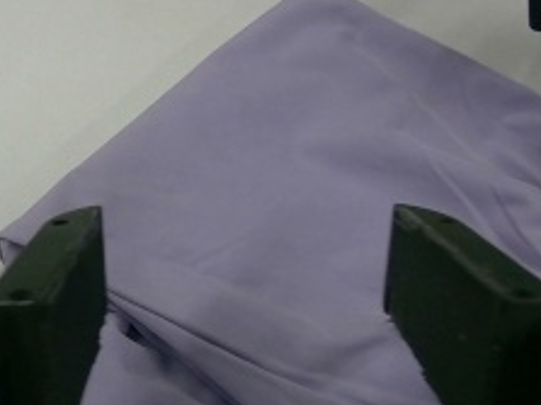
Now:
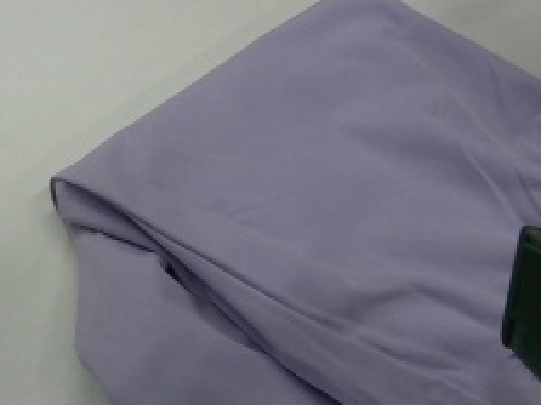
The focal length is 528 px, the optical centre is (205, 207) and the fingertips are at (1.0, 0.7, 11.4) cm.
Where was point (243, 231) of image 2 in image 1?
[206, 282]
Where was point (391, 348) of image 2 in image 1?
[373, 401]
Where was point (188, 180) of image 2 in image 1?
[143, 227]
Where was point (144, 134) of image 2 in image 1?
[94, 176]
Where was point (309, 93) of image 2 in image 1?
[268, 113]
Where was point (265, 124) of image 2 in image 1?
[223, 154]
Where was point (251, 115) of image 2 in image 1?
[207, 144]
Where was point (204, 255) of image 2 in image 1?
[164, 314]
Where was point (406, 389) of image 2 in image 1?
out of view
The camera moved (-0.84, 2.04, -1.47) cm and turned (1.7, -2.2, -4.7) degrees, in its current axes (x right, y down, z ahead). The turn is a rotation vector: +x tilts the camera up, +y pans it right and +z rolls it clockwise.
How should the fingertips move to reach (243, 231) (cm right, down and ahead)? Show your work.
Same point in image 1: (206, 282)
Lens distortion: small
Without the rotation = (206, 282) rotated by (-1.7, 2.2, 4.7) degrees = (219, 299)
Parallax in y = 299 − 231 = 68 px
Pixels from centre = 299 − 207 = 92 px
Depth = (focal length × move down − pixels from centre × move ahead) ÷ parallax = (528 × 2.04 − 92 × (-1.47)) ÷ 68 = (1077.12 − (-135.24)) ÷ 68 = 1212.36 ÷ 68 = 17.8 cm
Right of the camera = (x − centre x) × depth ÷ focal length = (243 − 205) × 17.8 ÷ 528 = 1.3 cm
Down from the camera = (y − centre y) × depth ÷ focal length = (231 − 207) × 17.8 ÷ 528 = 0.8 cm
From the fingertips = (right, down, depth) − fingertips = (1.3, 0.8, 17.8) − (1.0, 0.7, 11.4) = (0.3, 0.1, 6.4) cm
Between the fingers? no
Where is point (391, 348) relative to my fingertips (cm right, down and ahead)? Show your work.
Same point in image 1: (373, 401)
Lens distortion: small
Without the rotation = (373, 401) rotated by (-1.7, 2.2, 4.7) degrees = (380, 436)
Parallax in y = 436 − 348 = 88 px
Pixels from centre = 436 − 207 = 229 px
Depth = (focal length × move down − pixels from centre × move ahead) ÷ parallax = (528 × 2.04 − 229 × (-1.47)) ÷ 88 = (1077.12 − (-336.63)) ÷ 88 = 1413.75 ÷ 88 = 16.1 cm
Right of the camera = (x − centre x) × depth ÷ focal length = (391 − 205) × 16.1 ÷ 528 = 5.7 cm
Down from the camera = (y − centre y) × depth ÷ focal length = (348 − 207) × 16.1 ÷ 528 = 4.3 cm
From the fingertips = (right, down, depth) − fingertips = (5.7, 4.3, 16.1) − (1.0, 0.7, 11.4) = (4.7, 3.6, 4.7) cm
Between the fingers? no
